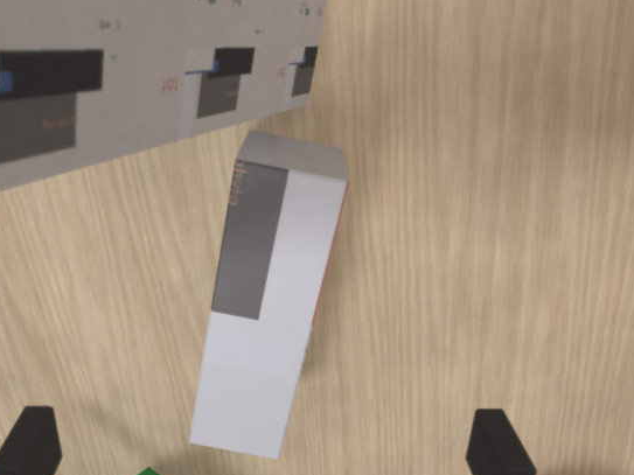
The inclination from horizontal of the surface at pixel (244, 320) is 0 degrees.
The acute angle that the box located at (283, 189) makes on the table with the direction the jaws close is 80 degrees.
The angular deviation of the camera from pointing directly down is 24 degrees.
